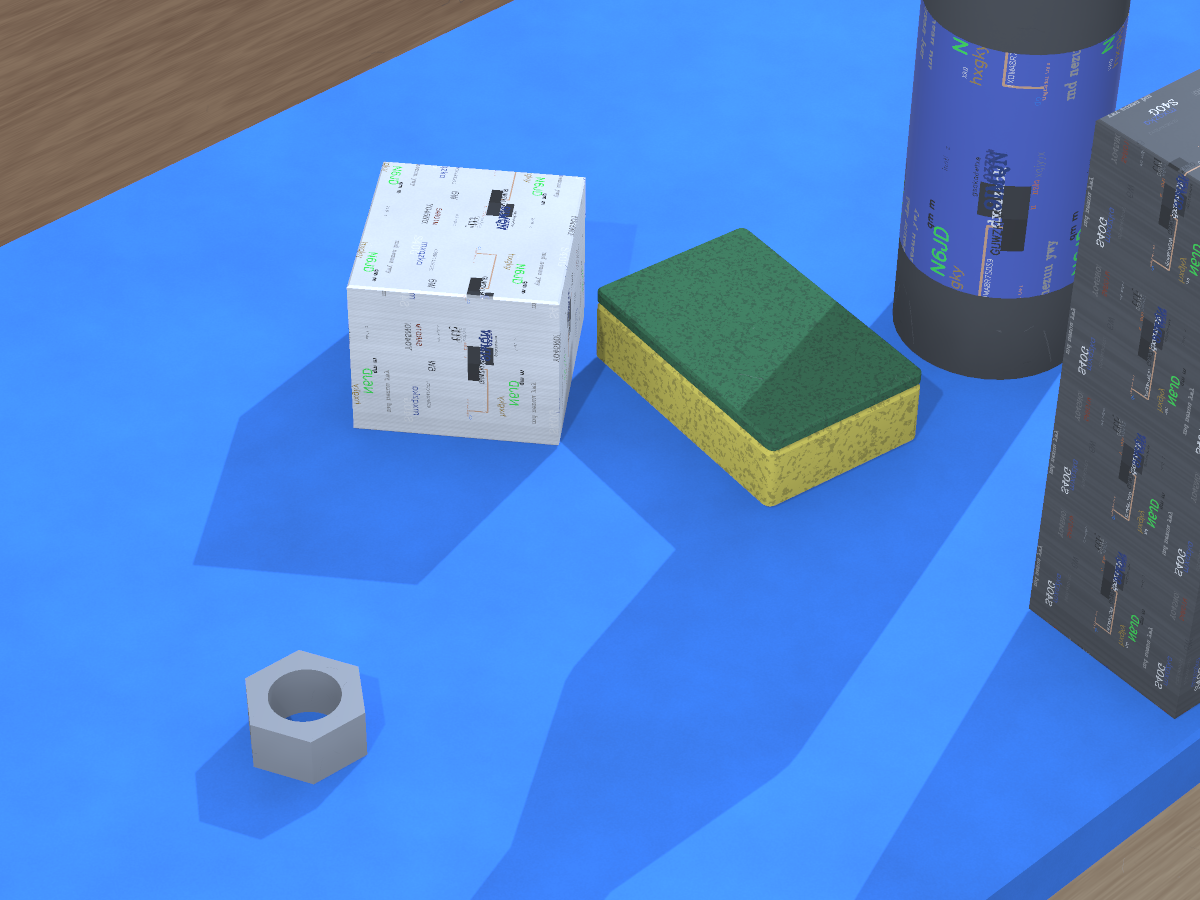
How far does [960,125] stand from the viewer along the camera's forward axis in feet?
3.809

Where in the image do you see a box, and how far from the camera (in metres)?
[467,303], 1.156 metres

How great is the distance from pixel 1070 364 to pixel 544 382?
21.5 centimetres

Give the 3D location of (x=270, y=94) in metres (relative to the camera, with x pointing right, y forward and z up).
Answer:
(-0.167, 1.608, 0.181)

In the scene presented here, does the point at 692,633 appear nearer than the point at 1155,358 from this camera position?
No

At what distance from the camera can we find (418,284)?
3.801 feet

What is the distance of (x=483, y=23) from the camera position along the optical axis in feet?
4.648

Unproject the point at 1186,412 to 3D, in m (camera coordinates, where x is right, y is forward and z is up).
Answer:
(0.188, 1.017, 0.012)

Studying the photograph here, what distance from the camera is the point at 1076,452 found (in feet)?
3.513

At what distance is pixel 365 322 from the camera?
1.167 metres

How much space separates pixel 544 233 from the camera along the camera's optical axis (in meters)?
1.183

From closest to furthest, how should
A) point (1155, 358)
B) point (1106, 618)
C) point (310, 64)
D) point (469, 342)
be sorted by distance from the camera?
point (1155, 358) → point (1106, 618) → point (469, 342) → point (310, 64)

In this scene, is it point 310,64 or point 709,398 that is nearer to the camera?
point 709,398

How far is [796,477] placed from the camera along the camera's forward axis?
116.7cm

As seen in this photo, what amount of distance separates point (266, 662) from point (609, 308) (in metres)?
0.205

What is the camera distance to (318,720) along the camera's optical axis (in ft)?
3.464

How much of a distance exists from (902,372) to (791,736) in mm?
166

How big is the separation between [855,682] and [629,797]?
9.7 centimetres
